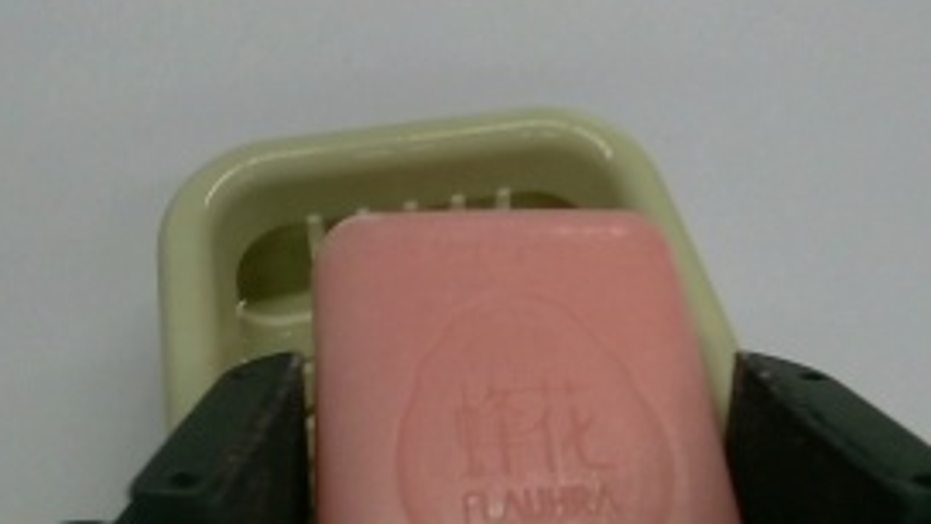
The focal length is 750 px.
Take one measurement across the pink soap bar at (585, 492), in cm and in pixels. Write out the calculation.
Actual size ≈ 4.5 cm
Opposite edges: (321, 495), (731, 491)
Size in the image = sqrt((731 - 321)^2 + (495 - 491)^2) = 410 px
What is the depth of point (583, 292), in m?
0.087
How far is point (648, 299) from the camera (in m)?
0.092
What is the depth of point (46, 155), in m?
0.160
